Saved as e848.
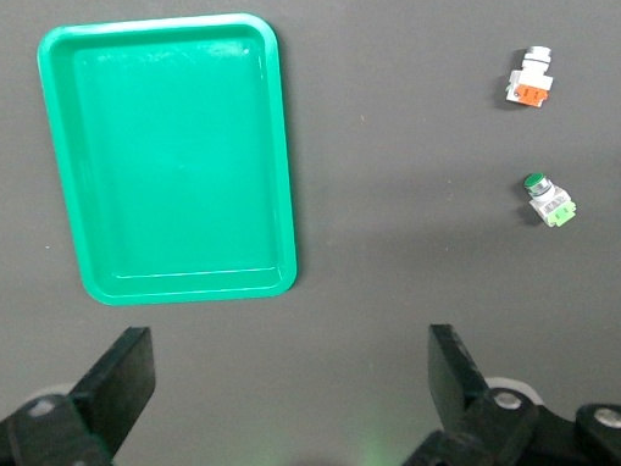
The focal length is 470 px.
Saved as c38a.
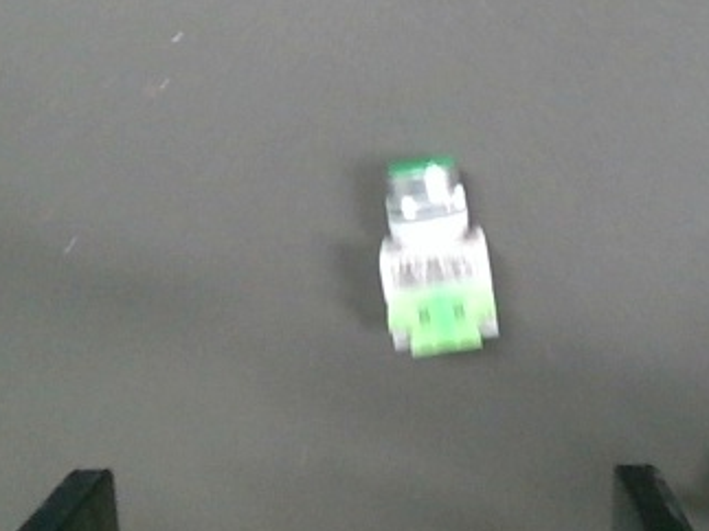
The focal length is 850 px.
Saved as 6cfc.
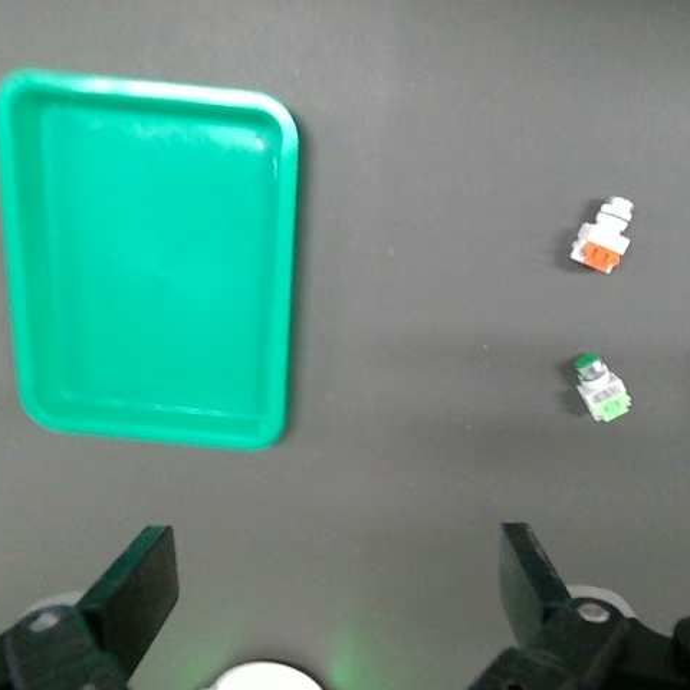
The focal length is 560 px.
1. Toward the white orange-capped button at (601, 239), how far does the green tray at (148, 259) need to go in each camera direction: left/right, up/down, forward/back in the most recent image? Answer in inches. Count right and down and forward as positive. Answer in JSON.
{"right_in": 16.5, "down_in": -0.4, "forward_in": -1.6}
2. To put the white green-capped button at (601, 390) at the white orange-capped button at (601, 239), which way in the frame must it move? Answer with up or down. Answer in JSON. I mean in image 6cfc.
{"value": "up"}
